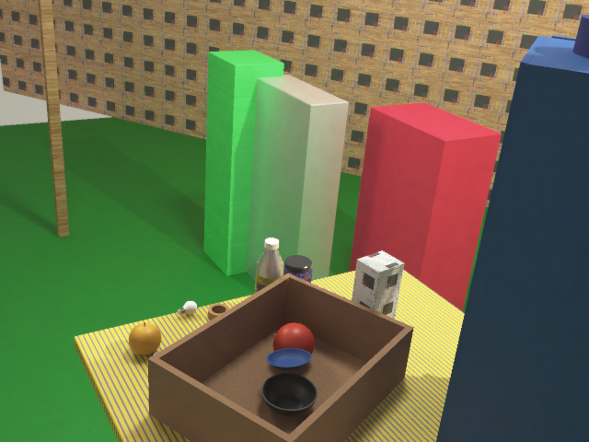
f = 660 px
Q1. What's the z-distance of the bowl at (x=289, y=358) from the camera? No need to be exact.
A1. Around 1.2 m

Q2. How far does pixel (x=189, y=398) lie from the point of view of this shot? No need to be exact.
A2. Around 1.1 m

Q3. If I'm looking through this camera, how far away is pixel (x=225, y=366)? No need to be exact.
A3. Around 1.3 m

